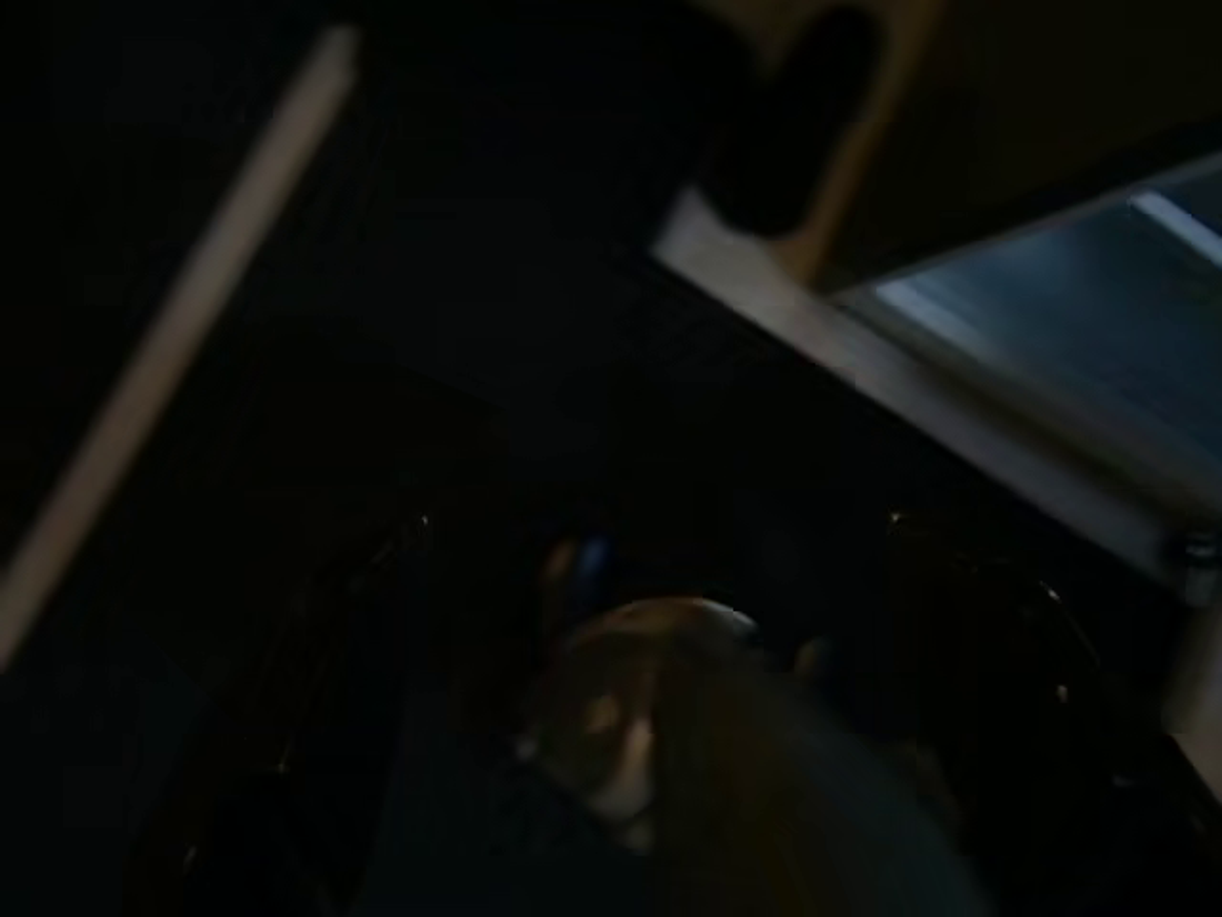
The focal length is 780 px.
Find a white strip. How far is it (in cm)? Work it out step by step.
Location: (308, 109)
Opposite edges: (147, 331), (193, 358)
Size in pixels = √((193 - 147)² + (358 - 331)²) = 53 px
Real size ≈ 3.5 cm
Depth = focal length × real size / size in pixels = 780 × 3.5 / 53 = 51.5 cm
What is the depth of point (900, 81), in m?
0.64
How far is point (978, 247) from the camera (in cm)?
41.7
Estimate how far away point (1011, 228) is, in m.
0.39
